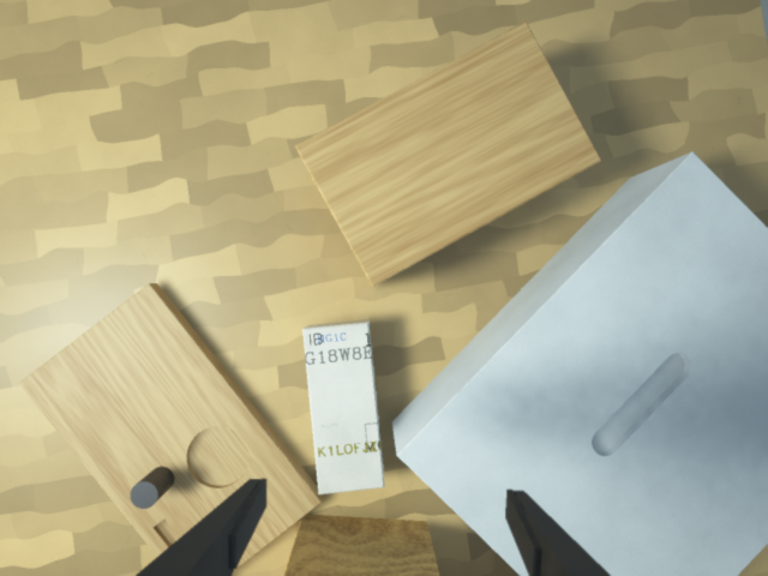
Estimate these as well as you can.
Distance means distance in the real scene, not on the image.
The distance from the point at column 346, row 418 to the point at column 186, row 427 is 0.091 m.
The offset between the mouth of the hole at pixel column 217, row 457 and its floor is 0.003 m.
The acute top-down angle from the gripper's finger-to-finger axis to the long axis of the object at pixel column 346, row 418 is 82°.
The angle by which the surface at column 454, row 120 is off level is 0°.
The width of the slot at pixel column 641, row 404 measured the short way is 0.013 m.
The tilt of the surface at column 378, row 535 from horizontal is 90°.
